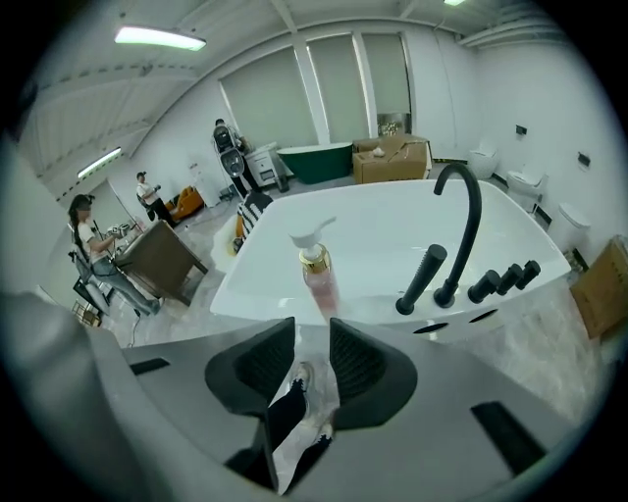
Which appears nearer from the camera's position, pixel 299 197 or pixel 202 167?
pixel 299 197

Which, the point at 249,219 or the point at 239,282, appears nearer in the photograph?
the point at 239,282

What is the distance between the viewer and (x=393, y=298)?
0.311 m

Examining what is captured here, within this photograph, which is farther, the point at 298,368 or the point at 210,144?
the point at 210,144

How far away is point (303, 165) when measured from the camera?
6.848ft

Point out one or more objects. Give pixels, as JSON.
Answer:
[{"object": "bathtub", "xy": [257, 286]}, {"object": "bottle", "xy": [320, 278]}]

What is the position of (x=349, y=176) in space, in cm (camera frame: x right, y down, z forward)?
(56.9, -116.7, 223.4)

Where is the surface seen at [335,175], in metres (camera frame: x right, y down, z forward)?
(0.329, -1.195, 2.241)

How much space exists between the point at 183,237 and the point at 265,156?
7.039 feet

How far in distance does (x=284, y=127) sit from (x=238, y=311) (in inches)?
121.52

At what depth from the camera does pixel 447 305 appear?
0.816 feet

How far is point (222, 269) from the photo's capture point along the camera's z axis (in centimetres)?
105.6

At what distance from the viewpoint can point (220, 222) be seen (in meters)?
2.270

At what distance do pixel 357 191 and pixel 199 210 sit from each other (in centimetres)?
396.7

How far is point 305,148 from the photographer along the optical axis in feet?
7.427

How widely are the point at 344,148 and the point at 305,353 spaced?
2.462 metres

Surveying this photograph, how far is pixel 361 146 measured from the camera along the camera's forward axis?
1807mm

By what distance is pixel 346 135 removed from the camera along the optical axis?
7.406ft
